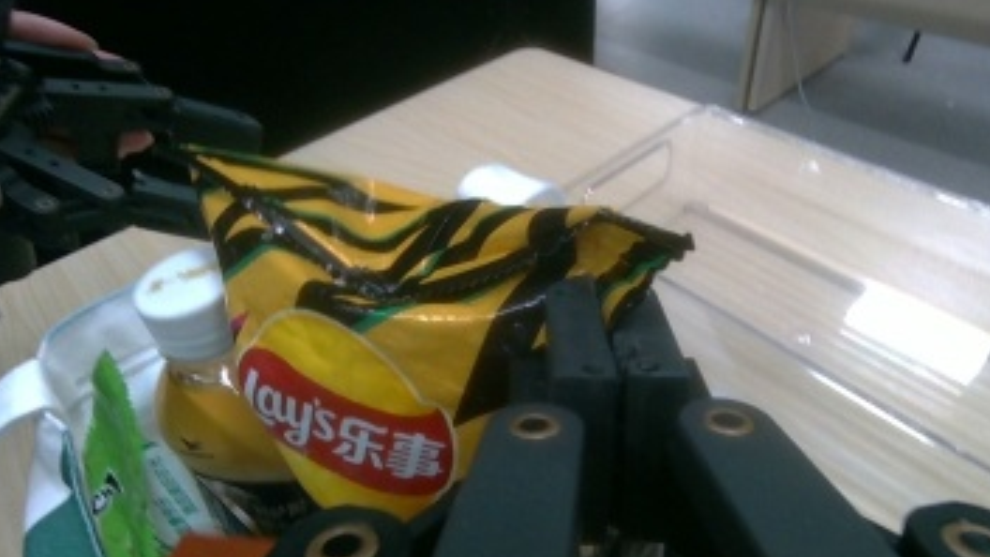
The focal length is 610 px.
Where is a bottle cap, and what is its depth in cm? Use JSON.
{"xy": [178, 291], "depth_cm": 16.3}
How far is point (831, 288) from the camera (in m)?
0.380
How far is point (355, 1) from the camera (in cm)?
129.1
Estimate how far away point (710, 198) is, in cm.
45.3
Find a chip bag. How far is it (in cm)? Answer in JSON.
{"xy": [381, 367], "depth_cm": 11.6}
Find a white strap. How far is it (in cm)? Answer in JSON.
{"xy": [21, 398], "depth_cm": 19.9}
